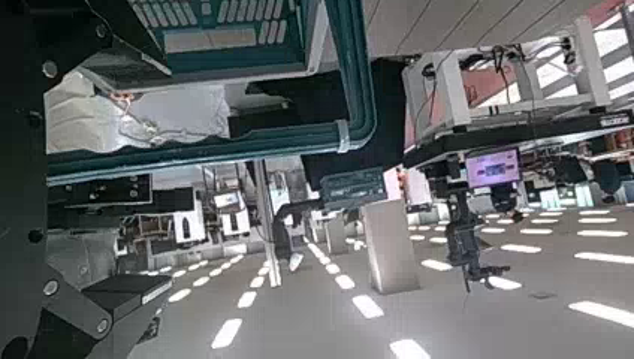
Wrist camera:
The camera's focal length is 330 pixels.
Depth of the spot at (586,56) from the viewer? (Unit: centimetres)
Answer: 179.9 centimetres
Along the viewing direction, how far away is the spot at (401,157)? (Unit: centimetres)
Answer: 229.6 centimetres
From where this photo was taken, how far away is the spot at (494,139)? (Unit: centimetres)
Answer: 176.0 centimetres
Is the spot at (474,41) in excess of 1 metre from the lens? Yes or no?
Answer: no
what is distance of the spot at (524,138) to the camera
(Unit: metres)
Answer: 1.744 metres
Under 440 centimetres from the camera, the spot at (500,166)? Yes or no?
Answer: yes
